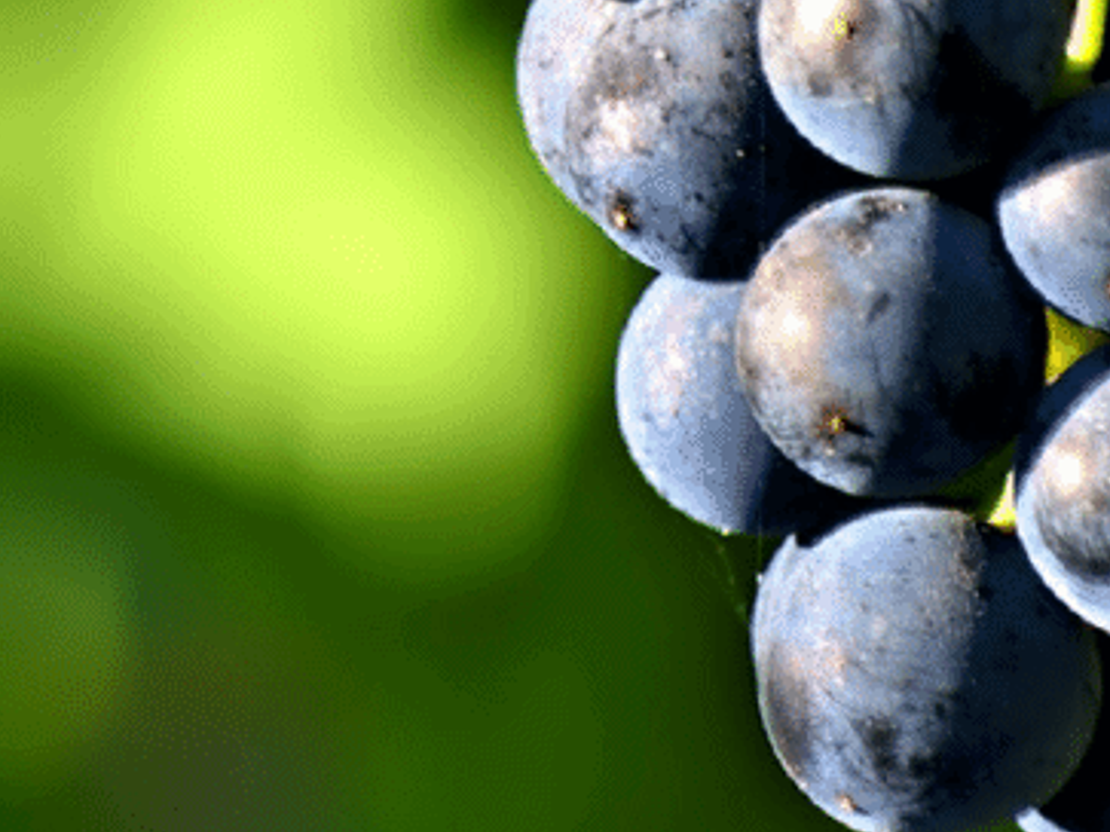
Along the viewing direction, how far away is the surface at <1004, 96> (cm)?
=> approx. 17.8 cm
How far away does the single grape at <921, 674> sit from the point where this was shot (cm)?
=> approx. 18.1 cm
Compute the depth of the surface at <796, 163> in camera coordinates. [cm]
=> approx. 18.3 cm
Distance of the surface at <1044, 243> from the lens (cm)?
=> approx. 17.8 cm
